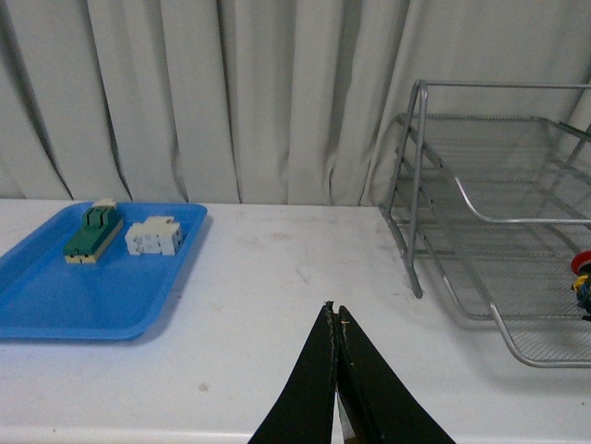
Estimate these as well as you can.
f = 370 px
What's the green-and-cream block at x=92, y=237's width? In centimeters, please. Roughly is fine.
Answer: ~5 centimeters.
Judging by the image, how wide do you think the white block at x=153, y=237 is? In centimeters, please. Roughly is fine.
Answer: ~8 centimeters.
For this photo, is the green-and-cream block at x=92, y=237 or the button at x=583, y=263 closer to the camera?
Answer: The button.
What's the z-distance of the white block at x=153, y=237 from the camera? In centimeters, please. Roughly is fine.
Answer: ~57 centimeters.
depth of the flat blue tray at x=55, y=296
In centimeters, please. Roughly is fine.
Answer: ~50 centimeters.
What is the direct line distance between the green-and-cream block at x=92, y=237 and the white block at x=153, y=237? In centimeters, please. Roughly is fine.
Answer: ~10 centimeters.
